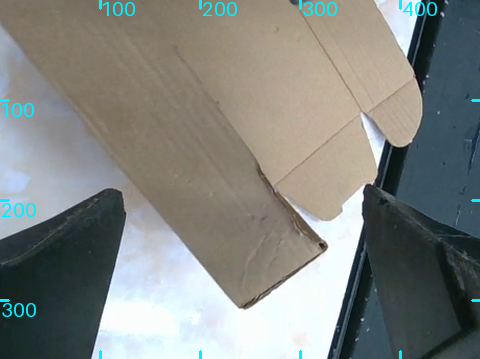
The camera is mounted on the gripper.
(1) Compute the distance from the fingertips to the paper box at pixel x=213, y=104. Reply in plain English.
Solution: Something like 4.6cm.
